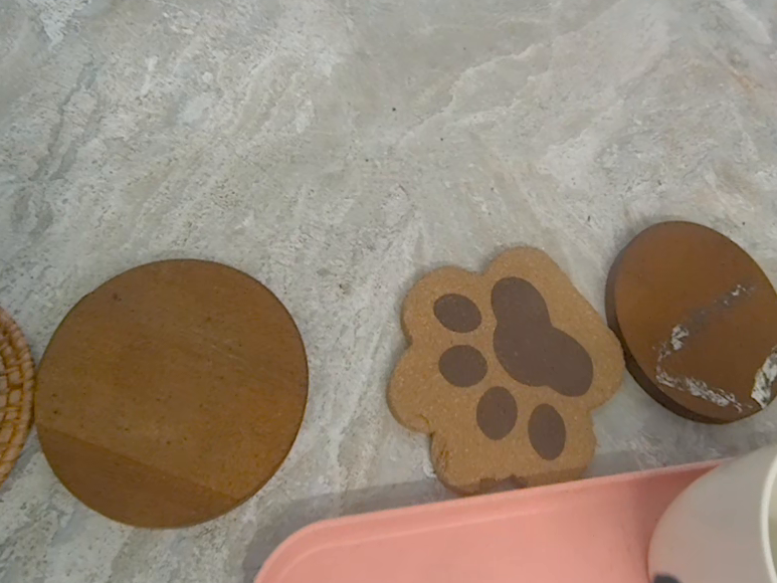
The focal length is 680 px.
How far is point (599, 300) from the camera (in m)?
0.36
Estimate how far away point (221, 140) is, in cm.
34.9
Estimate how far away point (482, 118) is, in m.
0.40
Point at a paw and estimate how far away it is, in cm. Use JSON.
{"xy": [505, 379], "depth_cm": 32.6}
